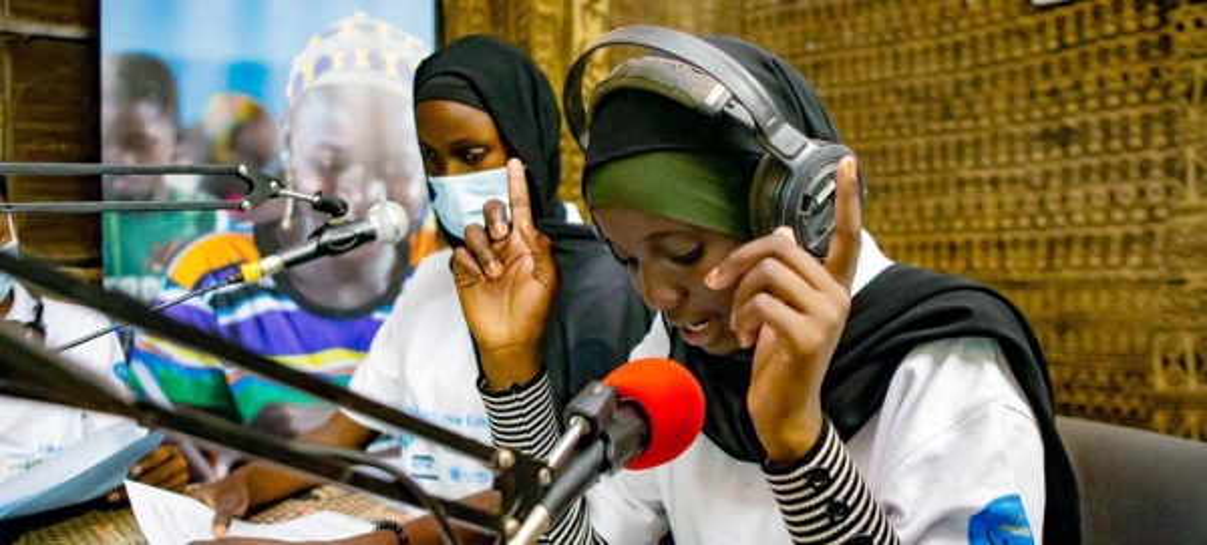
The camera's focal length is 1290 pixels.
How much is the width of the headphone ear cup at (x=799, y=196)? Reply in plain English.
The span of the headphone ear cup at (x=799, y=196) from edge to edge is 0.074 m.
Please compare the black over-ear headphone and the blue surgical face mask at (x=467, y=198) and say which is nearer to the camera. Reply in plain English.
For the black over-ear headphone versus the blue surgical face mask at (x=467, y=198), closer to the camera is the black over-ear headphone.
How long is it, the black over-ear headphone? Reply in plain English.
End to end, the black over-ear headphone spans about 0.200 m.
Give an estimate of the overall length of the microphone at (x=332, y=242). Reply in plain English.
The object referred to as the microphone at (x=332, y=242) is roughly 0.133 m long.
